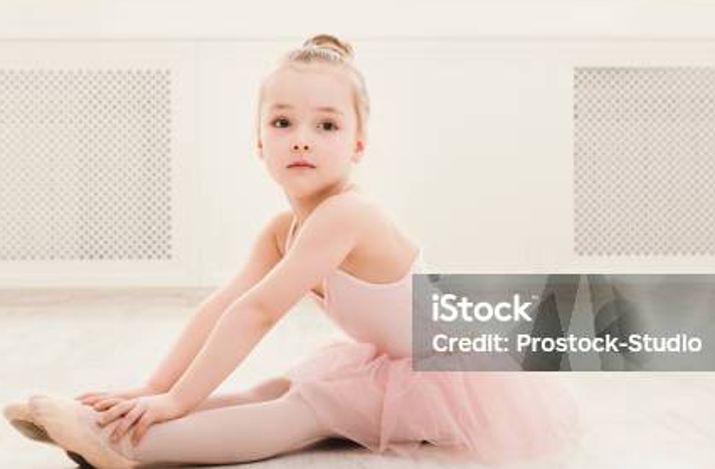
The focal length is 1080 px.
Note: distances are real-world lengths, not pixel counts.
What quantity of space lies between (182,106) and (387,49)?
0.62m

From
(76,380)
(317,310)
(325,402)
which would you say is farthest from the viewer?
(317,310)

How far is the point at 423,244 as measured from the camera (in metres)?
3.19

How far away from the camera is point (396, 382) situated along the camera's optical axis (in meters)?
1.28

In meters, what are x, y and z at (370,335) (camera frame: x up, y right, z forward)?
(-0.13, 0.02, 1.35)

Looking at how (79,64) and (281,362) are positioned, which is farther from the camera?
(79,64)

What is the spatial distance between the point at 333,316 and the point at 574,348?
2.89ft

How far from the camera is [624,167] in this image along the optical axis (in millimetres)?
3233

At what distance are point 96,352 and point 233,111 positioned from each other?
1.28 m

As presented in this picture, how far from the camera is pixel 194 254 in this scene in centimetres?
316

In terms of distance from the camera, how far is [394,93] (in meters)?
3.18

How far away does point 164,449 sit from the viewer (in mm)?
1166

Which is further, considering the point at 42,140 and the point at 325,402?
the point at 42,140

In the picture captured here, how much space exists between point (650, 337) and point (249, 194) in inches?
49.4

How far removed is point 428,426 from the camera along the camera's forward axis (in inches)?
50.4

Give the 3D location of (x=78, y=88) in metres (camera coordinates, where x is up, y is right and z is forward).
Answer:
(0.42, -0.81, 3.12)

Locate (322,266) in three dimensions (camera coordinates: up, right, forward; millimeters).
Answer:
(-36, -40, 1228)

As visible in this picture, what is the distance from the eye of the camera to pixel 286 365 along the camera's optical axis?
191 cm

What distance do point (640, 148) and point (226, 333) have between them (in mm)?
2299

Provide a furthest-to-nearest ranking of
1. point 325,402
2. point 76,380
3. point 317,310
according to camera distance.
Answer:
point 317,310, point 76,380, point 325,402

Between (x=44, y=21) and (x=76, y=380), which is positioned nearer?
(x=76, y=380)

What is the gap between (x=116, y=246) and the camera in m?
3.15

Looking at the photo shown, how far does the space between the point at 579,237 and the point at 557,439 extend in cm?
201
